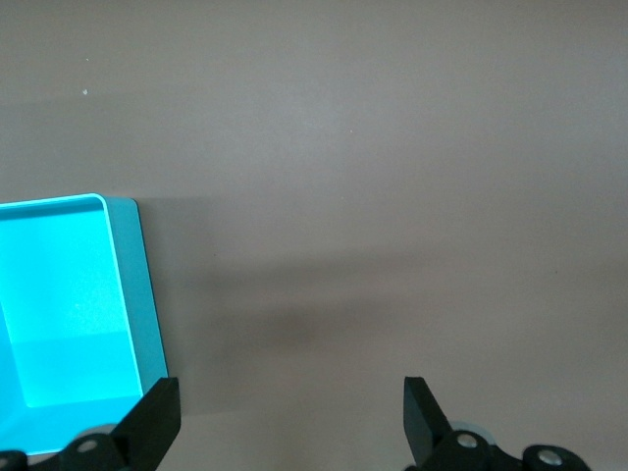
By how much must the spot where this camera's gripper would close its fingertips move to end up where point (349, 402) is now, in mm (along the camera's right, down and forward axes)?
(61, 190, 421)

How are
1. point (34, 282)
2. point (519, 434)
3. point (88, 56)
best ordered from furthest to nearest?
point (519, 434)
point (34, 282)
point (88, 56)

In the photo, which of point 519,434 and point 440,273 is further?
point 519,434

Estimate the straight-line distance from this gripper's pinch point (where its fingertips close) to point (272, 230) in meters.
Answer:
0.38

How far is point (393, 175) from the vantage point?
0.53m

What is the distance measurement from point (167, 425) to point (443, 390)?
1.769 ft

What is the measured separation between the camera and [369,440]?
597mm

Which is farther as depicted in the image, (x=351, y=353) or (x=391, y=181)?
(x=351, y=353)

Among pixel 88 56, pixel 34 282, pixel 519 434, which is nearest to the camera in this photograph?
pixel 88 56

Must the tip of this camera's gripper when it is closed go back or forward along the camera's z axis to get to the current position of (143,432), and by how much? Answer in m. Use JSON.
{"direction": "back", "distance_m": 0.045}

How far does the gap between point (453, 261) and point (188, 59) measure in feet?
1.50

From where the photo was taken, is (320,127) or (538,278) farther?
(538,278)

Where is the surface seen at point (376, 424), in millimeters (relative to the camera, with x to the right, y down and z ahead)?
(93, 289, 593)

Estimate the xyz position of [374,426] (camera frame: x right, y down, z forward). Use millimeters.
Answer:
(90, 293, 594)

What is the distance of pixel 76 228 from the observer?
20.66 inches

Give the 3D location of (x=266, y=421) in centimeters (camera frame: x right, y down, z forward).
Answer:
(-7.8, 28.1, 58.6)

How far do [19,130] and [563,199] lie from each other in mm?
758

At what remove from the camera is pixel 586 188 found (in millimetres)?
540

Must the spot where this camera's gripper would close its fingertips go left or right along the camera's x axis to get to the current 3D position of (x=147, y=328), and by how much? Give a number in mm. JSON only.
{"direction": "left", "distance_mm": 218}

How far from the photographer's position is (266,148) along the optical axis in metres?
0.52

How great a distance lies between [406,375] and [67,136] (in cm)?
59.1

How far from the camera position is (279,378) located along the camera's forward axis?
574 millimetres

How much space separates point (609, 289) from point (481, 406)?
0.26 m

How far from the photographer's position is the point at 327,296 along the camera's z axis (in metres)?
0.56

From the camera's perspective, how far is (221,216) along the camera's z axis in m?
0.53

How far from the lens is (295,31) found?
1.619 feet

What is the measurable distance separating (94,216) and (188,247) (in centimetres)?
13.5
